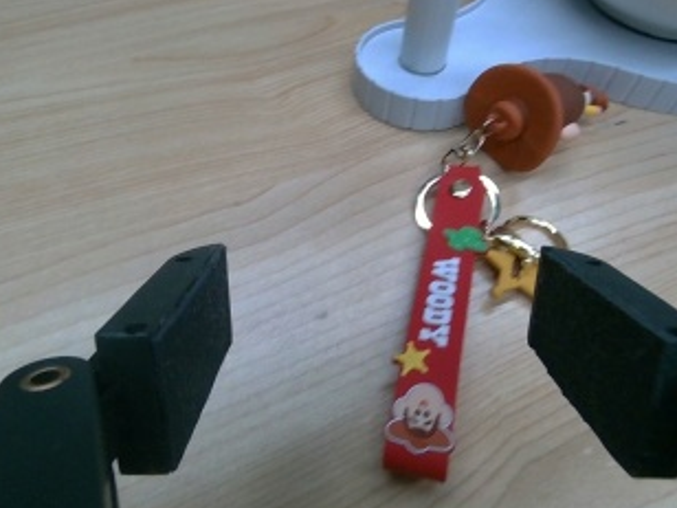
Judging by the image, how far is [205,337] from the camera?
0.08 meters

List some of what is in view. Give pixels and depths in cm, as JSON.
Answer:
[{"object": "flat red rubber keychain strap", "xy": [436, 350], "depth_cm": 13.6}]

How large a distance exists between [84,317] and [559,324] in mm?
137

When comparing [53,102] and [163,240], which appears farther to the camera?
[53,102]

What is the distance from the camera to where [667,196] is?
18.7cm

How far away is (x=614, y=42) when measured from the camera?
22.0cm

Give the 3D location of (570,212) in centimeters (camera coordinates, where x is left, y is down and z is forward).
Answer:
(-8.8, -1.6, 18.1)

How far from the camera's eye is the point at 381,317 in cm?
15.5

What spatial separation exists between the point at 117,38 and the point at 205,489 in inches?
8.12

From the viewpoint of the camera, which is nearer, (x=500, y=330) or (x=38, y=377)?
(x=38, y=377)

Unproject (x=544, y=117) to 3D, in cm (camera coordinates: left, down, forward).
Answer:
(-7.2, -4.8, 16.8)

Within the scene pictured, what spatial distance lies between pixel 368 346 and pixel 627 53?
184 millimetres

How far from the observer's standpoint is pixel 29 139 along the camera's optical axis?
18.9 centimetres

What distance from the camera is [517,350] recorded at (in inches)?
5.91

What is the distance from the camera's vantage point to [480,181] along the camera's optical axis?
0.17m

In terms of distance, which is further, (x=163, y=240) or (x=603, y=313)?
(x=163, y=240)

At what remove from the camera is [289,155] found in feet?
0.63

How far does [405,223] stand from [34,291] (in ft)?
0.42
